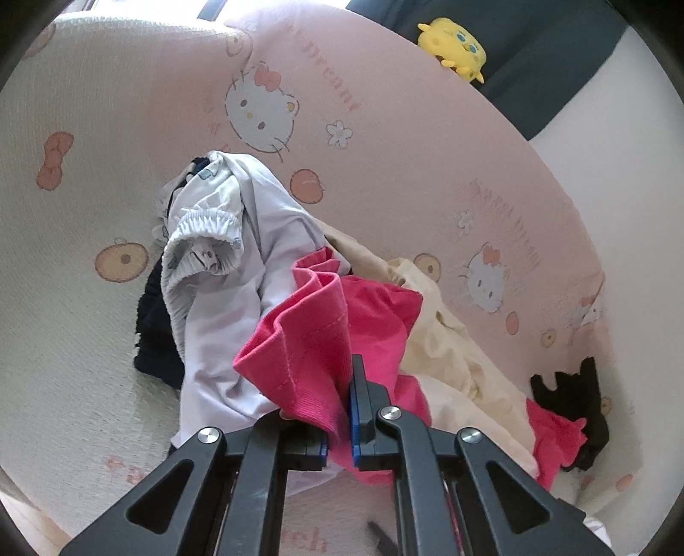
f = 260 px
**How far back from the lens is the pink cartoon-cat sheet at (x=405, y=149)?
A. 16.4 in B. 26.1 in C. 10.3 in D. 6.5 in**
A. 16.4 in

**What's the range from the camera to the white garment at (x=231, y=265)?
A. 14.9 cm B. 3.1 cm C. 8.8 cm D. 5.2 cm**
A. 14.9 cm

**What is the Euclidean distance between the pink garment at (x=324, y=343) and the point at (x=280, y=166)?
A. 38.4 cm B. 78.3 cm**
A. 38.4 cm

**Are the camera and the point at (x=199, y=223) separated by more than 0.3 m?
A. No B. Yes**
A. No

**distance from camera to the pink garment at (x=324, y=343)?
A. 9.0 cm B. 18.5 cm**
A. 9.0 cm

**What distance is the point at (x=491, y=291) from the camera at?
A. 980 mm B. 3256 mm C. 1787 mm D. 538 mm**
D. 538 mm

